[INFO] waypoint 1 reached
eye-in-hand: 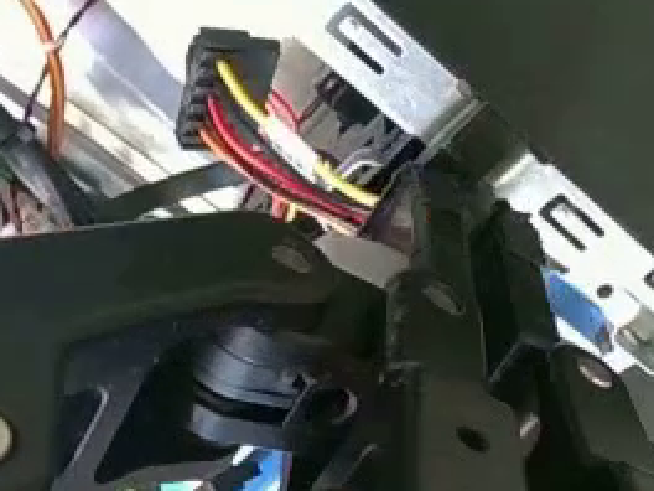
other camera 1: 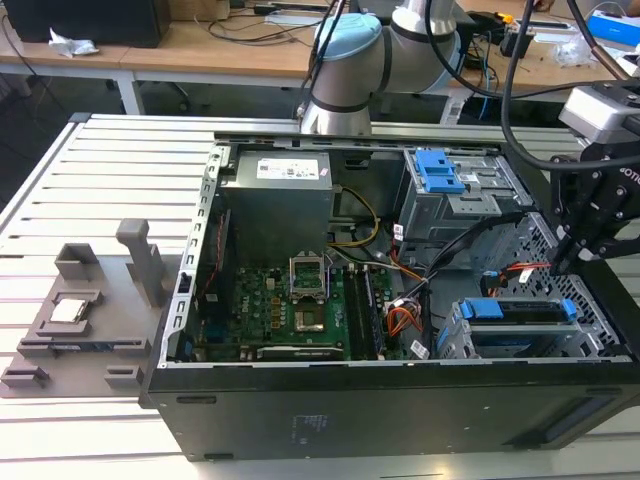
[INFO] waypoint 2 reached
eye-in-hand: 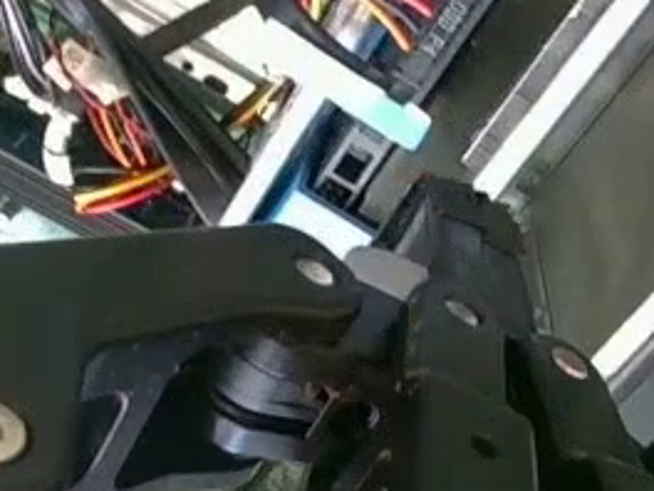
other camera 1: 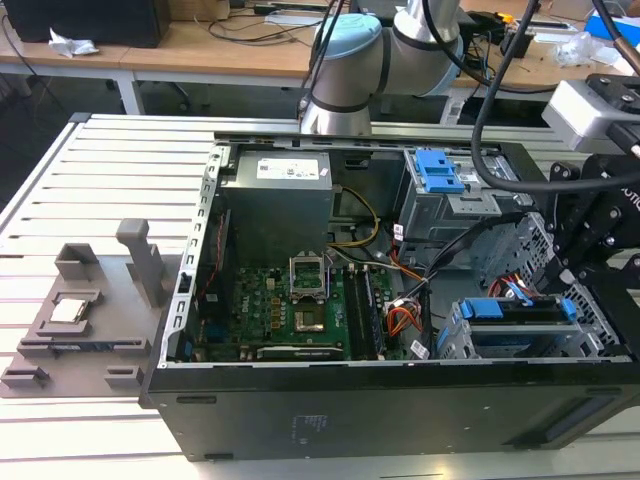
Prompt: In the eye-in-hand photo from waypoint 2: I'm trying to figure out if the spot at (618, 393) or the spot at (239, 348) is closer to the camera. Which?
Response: the spot at (239, 348)

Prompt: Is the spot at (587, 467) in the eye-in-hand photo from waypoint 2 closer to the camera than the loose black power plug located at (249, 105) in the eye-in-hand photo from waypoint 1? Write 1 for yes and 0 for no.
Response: 1

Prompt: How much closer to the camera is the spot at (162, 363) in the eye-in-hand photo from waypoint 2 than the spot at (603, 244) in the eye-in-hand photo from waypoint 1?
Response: 68 mm

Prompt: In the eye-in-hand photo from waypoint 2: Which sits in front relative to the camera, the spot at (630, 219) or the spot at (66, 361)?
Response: the spot at (66, 361)

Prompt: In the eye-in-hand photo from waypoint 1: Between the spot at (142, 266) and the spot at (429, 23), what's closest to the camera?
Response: the spot at (142, 266)

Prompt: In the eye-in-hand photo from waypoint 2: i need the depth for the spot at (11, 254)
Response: around 91 mm

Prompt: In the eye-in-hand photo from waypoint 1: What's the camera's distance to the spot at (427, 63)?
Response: around 149 mm

